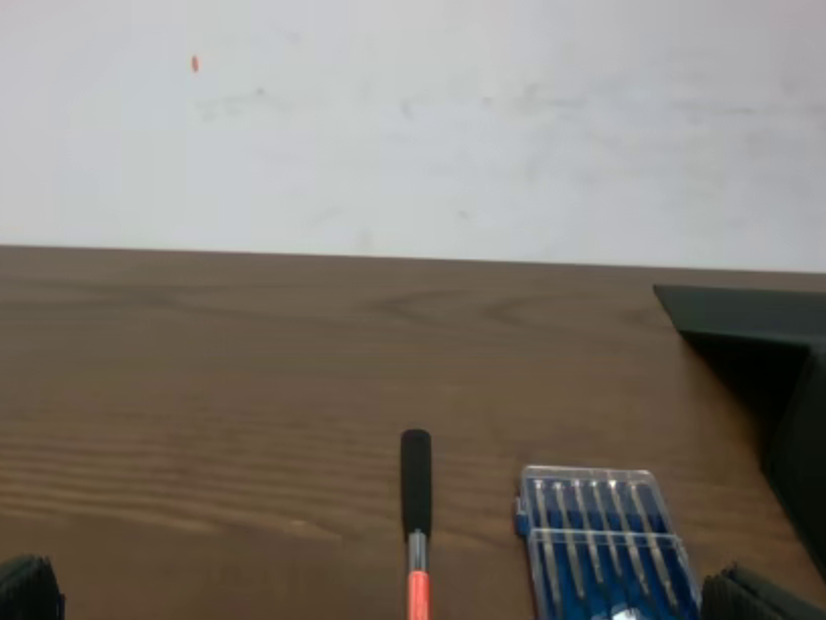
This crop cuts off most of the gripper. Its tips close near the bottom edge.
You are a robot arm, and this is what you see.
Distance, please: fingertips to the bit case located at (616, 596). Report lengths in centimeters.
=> 22.6 cm
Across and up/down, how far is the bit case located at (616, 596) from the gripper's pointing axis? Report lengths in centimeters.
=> right 10.1 cm, down 14.4 cm
